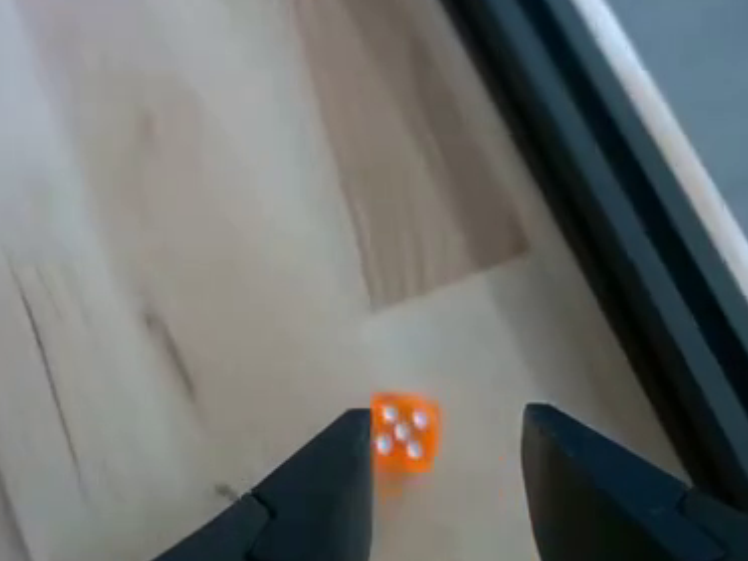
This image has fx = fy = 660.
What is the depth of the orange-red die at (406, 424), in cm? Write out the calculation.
Physical size ≈ 1.6 cm
Endpoints: (406, 395), (406, 471)
Size in pixels = 471 - 395 = 76 px
Depth = focal length · physical size / size in pixels = 660 · 1.6 / 76 = 13.9 cm
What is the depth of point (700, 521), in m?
0.066
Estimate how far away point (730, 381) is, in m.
0.124
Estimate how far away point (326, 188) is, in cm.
14.9
